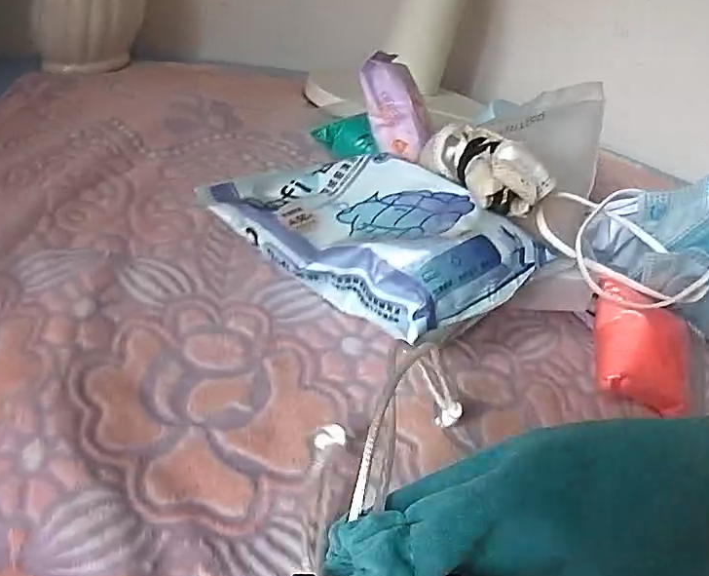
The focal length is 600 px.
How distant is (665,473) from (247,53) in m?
0.480

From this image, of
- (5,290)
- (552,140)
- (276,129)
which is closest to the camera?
(5,290)

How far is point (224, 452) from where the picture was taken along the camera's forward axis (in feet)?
0.553

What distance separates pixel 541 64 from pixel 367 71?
1.005 ft

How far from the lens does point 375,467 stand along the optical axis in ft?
0.577

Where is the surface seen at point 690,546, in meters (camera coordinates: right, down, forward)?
(0.085, 0.060, 0.122)

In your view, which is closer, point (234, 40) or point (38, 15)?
point (38, 15)

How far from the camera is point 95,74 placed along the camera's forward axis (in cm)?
40.4

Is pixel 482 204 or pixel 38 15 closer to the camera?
pixel 482 204

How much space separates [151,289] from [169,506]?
94mm

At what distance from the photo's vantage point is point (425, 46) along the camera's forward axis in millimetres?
425

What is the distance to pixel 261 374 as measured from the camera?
197mm

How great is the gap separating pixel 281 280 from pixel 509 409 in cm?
10.2

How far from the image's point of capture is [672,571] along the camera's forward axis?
11.8cm

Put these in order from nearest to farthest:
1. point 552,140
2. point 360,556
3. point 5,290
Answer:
point 360,556
point 5,290
point 552,140

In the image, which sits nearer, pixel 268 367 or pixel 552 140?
pixel 268 367

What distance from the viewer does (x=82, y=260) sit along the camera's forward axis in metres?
0.221

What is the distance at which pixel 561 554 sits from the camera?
4.44 inches

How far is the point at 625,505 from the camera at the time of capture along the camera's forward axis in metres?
0.124

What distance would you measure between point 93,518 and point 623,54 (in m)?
0.554

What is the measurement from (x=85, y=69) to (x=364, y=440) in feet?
1.262

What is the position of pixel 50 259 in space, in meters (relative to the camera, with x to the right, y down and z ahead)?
(-0.120, -0.017, 0.218)

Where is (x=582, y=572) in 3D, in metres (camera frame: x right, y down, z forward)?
(0.050, 0.060, 0.112)
